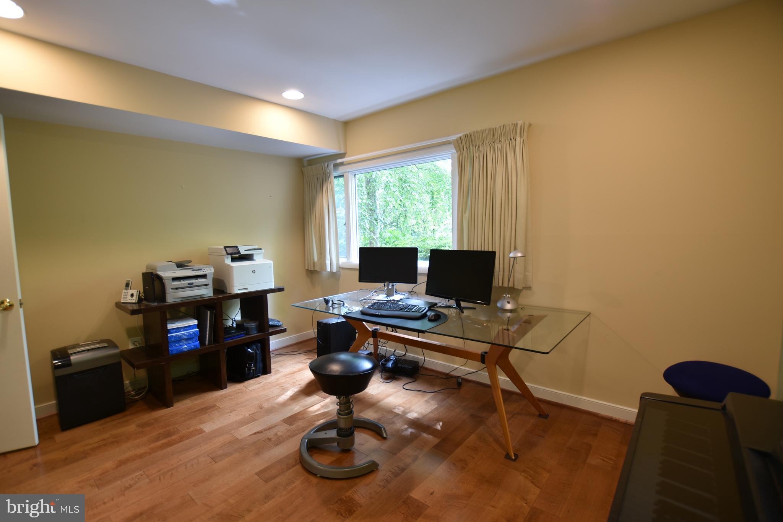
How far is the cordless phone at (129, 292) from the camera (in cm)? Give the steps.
Opposite edges: (130, 279), (130, 303)
True span across the line of sight ≈ 19.0 cm
Apparent span = 303 − 279 = 24 px
Focal length ≈ 350 px
Depth = focal length × true span / apparent span = 350 × 19.0 / 24 = 277.1 cm
